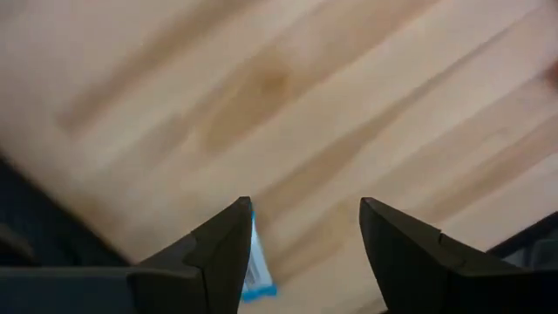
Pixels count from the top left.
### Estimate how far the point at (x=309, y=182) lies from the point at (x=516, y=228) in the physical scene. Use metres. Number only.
0.218

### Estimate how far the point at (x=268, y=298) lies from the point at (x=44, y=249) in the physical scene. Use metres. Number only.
0.187

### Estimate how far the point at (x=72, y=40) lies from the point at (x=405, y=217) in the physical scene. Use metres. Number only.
0.209

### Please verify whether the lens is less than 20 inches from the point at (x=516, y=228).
Yes.

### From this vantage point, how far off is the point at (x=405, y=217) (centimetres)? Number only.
8.6

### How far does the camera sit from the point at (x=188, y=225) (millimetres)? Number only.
231

